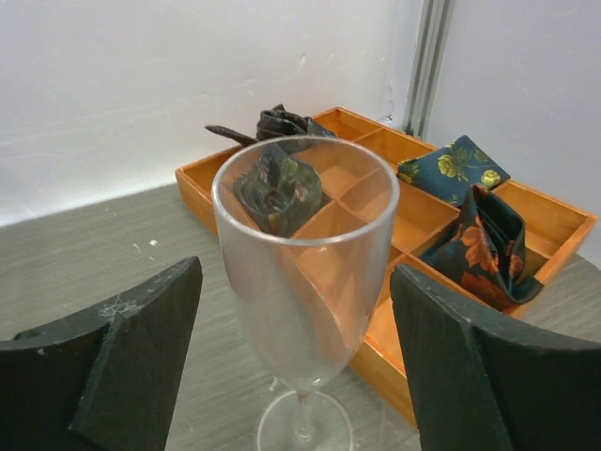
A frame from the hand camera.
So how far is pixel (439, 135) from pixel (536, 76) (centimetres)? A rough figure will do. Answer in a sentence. As the crow flies, pixel (439, 135) to pixel (536, 76) is 18 cm.
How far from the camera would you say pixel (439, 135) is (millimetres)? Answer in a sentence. The camera sees pixel (439, 135) at a depth of 586 mm.
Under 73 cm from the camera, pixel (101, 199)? Yep
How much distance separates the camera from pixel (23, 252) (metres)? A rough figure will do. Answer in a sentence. The camera sees pixel (23, 252) at a depth of 0.39 m.
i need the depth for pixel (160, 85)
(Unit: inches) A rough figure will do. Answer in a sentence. The camera sees pixel (160, 85) at a depth of 17 in.
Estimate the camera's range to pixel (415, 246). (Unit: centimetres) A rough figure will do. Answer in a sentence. Pixel (415, 246) lies at roughly 32 cm from the camera.
